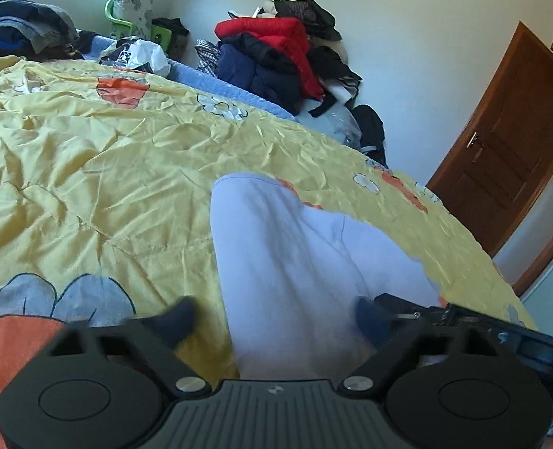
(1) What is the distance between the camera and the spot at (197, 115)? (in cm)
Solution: 39.4 centimetres
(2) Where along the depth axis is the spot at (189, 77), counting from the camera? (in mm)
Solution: 622 millimetres
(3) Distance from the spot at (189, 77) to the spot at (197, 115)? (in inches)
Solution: 12.6 inches
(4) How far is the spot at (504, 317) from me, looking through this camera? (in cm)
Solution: 33.8 centimetres
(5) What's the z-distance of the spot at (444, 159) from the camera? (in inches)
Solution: 71.1 inches
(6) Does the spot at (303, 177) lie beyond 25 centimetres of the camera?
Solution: yep
